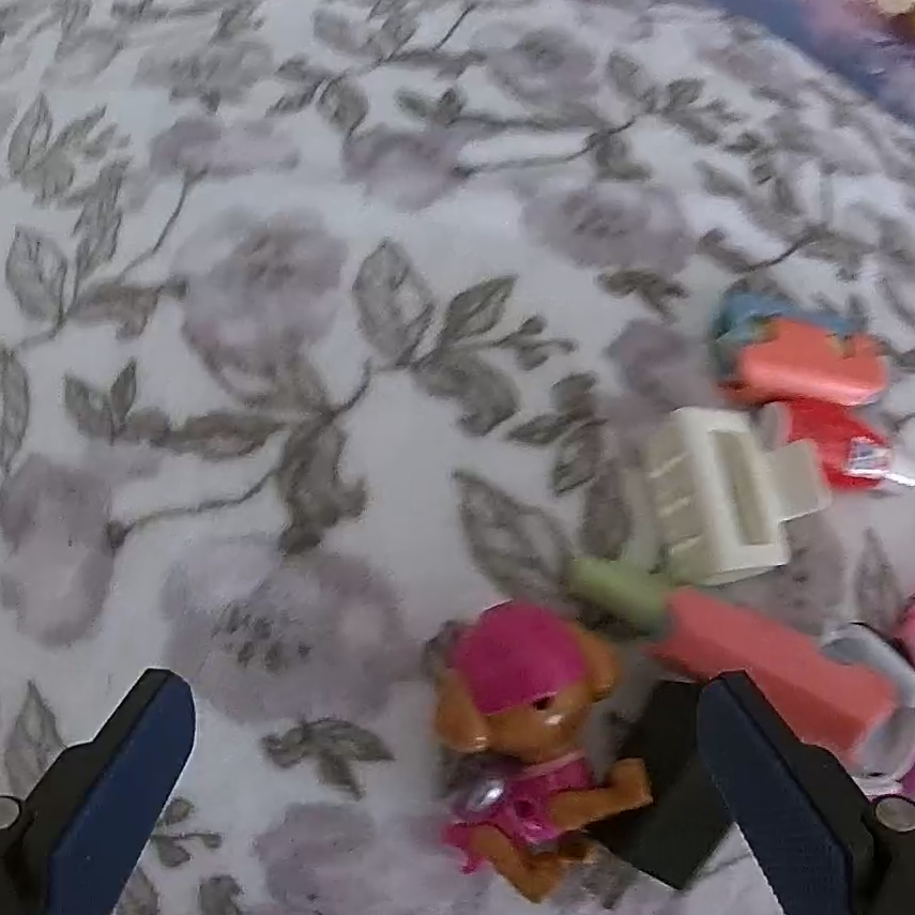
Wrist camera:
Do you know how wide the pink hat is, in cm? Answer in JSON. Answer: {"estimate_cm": 2.9}
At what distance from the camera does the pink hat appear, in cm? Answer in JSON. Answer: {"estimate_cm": 15.6}
